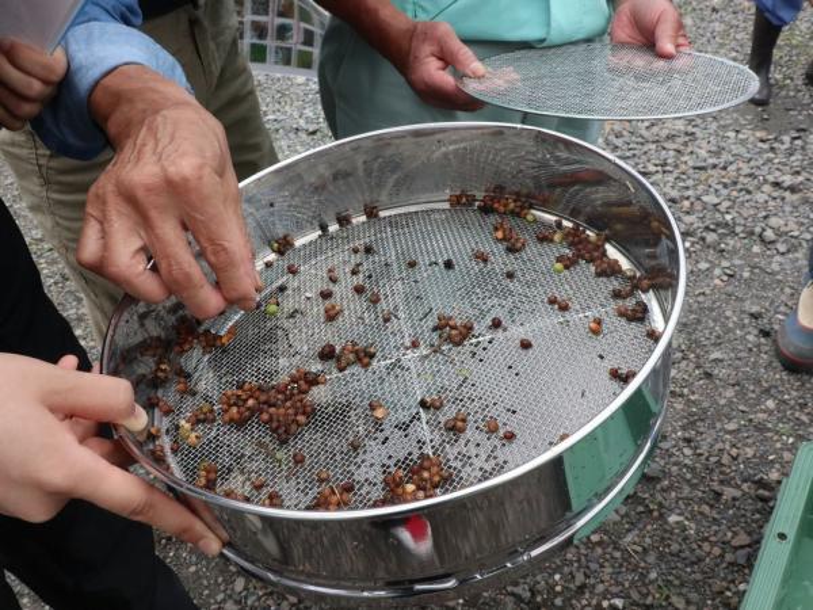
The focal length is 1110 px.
- width of the large metal sieve seen at column 412, row 363: 39 centimetres
- the stainless steel sieve rim seen at column 476, row 487 longest dimension: 33 centimetres
- distance from camera to the large metal sieve seen at column 412, row 363: 78 centimetres
- distance the large metal sieve seen at column 412, row 363 to the stainless steel sieve rim seen at column 476, row 487: 20 centimetres
